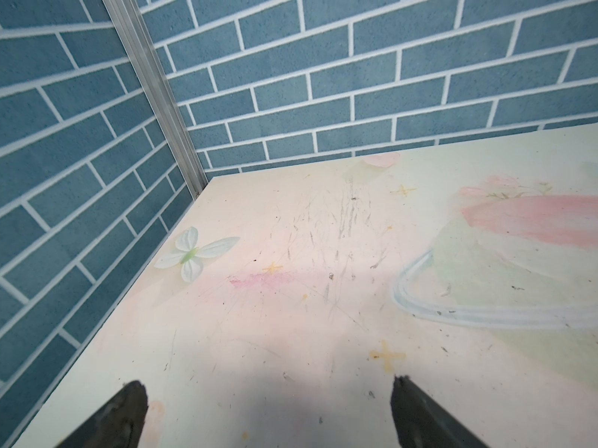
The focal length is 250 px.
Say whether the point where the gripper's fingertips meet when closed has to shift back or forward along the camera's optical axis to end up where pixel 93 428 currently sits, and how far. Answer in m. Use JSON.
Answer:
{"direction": "back", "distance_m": 0.030}

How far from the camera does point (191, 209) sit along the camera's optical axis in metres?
0.43

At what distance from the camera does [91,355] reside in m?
0.23

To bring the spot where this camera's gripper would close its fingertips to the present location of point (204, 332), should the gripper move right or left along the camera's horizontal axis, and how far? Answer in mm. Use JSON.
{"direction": "left", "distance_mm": 80}

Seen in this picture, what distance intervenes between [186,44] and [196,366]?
1.455 feet

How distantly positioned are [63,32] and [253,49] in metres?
0.24

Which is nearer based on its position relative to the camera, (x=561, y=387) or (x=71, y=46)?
(x=561, y=387)

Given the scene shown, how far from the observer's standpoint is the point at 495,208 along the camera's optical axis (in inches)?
11.81

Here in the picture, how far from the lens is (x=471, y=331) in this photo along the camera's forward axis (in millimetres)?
200

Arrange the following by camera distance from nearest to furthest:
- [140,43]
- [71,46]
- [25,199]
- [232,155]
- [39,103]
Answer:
[25,199] → [39,103] → [71,46] → [140,43] → [232,155]

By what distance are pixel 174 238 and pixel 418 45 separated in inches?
16.71

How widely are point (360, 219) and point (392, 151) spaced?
0.18 meters

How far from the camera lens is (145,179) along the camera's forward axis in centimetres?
40.6

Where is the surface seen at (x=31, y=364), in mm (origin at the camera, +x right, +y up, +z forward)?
(-291, -142, 227)

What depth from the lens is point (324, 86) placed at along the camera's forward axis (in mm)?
414

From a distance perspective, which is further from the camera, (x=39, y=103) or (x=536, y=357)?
(x=39, y=103)

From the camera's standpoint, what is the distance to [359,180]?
1.289 ft

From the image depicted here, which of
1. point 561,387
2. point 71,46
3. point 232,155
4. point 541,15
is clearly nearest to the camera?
point 561,387

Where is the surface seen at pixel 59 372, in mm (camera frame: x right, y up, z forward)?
(-283, -163, 250)

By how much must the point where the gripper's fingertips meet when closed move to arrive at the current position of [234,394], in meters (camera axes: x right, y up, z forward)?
(-0.037, -0.066, 0.093)

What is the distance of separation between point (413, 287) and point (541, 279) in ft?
0.30

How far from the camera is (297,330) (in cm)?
21.8

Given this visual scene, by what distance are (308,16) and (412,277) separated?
346 millimetres

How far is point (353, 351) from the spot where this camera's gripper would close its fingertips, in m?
0.13

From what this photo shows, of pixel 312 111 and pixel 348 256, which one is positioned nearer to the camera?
pixel 348 256

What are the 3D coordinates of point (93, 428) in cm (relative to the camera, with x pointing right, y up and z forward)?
(-5.7, -5.3, 5.9)

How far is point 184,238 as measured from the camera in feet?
1.20
